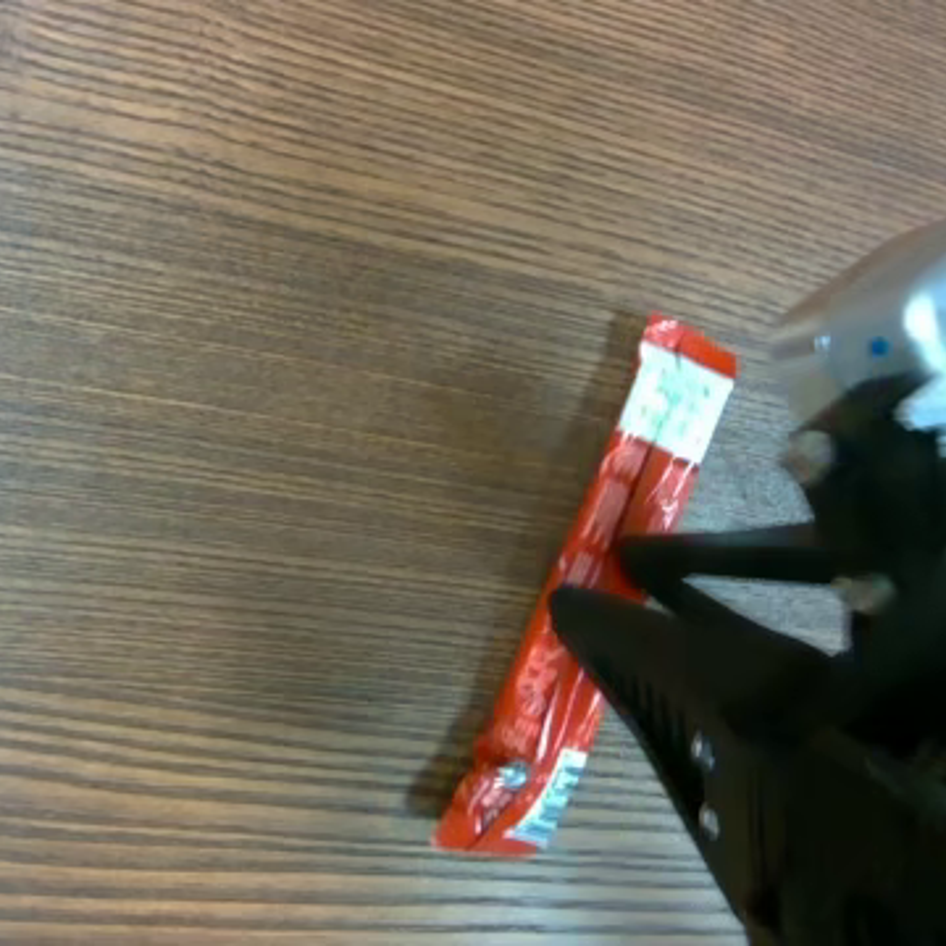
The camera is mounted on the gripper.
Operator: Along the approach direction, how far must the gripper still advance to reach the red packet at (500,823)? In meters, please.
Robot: ~0.094 m
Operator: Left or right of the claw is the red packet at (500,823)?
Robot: right
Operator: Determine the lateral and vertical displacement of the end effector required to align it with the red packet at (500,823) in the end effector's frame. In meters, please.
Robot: right 0.036 m and down 0.114 m
